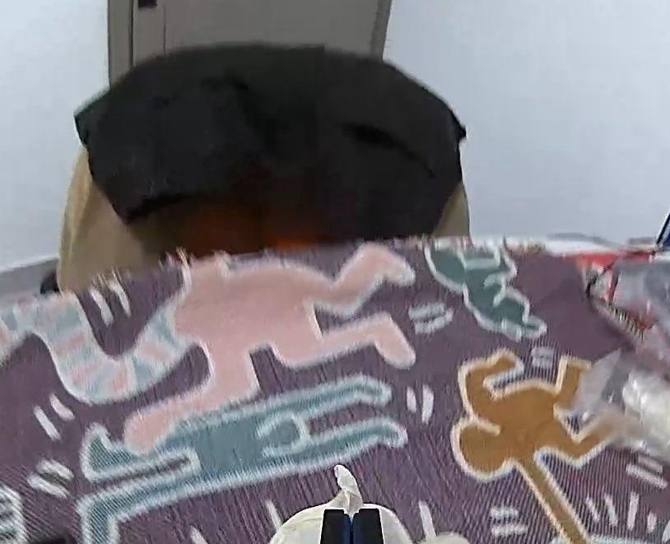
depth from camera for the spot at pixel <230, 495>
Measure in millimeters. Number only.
278
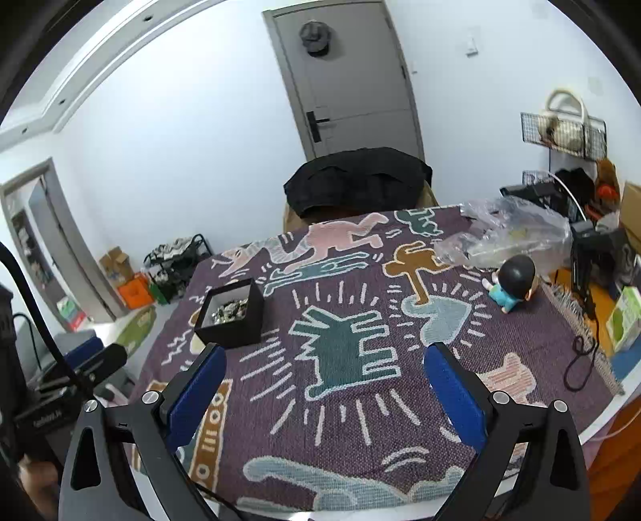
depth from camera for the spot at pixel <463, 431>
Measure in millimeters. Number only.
65
